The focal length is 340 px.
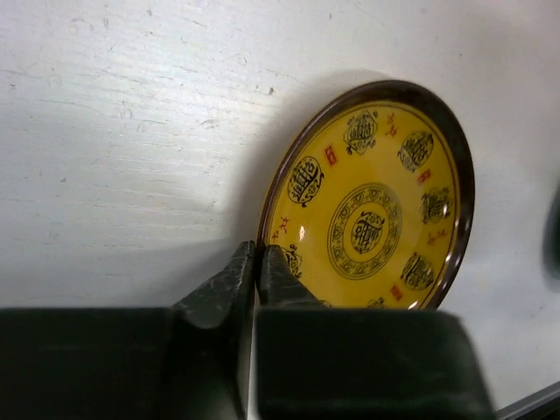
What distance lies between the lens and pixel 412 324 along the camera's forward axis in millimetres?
33

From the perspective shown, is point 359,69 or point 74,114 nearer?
point 74,114

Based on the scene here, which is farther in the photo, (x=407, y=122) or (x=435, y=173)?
(x=435, y=173)

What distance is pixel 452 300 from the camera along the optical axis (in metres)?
0.254

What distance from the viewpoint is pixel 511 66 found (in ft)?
0.751

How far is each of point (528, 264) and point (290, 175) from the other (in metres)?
0.278

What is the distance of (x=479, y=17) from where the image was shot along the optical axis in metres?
0.202

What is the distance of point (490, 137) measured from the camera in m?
0.236

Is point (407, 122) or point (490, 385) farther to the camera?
point (490, 385)

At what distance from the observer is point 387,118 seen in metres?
0.171

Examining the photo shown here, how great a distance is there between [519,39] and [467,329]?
216mm

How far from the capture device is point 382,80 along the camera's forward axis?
16.0cm

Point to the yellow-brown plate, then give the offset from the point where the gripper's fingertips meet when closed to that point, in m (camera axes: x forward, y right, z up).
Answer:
(372, 201), offset (0.034, 0.058, 0.023)

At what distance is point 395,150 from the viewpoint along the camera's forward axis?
0.181m

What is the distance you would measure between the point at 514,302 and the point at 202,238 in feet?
1.002

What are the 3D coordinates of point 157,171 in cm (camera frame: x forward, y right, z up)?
(13.1, -4.4, 1.6)

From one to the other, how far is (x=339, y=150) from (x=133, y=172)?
0.304ft

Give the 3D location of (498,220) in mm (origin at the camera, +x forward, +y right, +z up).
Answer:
(263, 174, -6)
